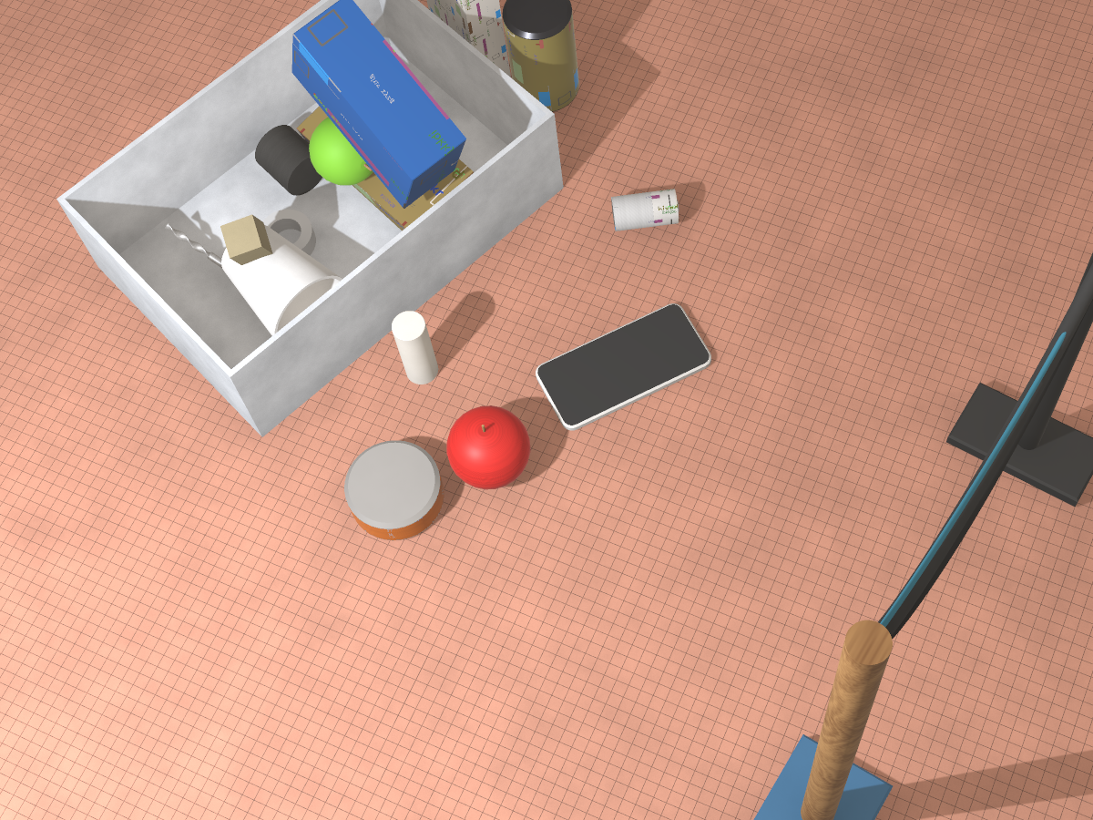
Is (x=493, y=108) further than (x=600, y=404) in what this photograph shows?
Yes

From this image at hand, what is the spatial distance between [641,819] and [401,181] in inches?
23.06

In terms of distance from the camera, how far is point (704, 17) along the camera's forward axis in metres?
1.70

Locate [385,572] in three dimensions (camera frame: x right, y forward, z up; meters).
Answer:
(-0.141, 1.460, -0.143)

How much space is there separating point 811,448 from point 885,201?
27.1 cm

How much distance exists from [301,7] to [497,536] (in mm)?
641

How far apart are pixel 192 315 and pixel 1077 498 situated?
0.82 metres

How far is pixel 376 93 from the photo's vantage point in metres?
1.45

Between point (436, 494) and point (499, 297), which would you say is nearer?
point (436, 494)

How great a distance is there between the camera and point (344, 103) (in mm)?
1452

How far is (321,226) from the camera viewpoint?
1622 millimetres

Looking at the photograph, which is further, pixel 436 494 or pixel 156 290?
pixel 156 290

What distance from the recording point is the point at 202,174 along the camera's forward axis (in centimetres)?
163.6

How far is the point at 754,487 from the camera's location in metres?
1.47

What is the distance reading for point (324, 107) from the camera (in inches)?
59.93

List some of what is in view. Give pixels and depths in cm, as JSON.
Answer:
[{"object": "cylinder", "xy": [287, 159], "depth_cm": 160.3}]

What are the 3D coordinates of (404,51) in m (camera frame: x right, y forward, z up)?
(-0.144, 1.694, 0.365)

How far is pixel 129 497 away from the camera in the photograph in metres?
1.51
